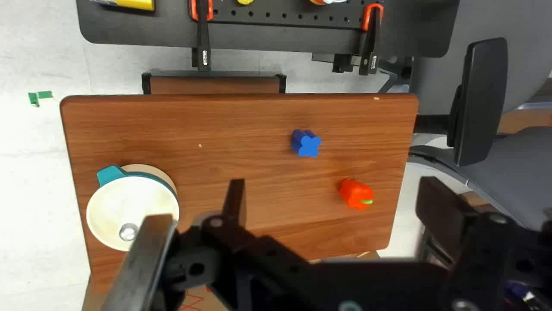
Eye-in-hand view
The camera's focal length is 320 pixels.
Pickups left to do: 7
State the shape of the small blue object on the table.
Like a flower
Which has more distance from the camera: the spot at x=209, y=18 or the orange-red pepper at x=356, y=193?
the orange-red pepper at x=356, y=193
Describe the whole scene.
A wooden tabletop is seen from above, holding a few small objects and a round pot or lid, with a dark gripper reaching in from the bottom. A black surface with tools on it runs along the top, and a chair with a black armrest stands on the right.
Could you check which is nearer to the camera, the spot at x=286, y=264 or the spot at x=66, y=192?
the spot at x=286, y=264
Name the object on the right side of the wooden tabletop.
An orange-red pepper, likely a toy
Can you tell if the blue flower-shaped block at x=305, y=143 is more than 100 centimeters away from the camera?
no
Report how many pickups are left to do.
There are 7 pickups left to do.
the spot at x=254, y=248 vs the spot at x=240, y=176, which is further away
the spot at x=240, y=176
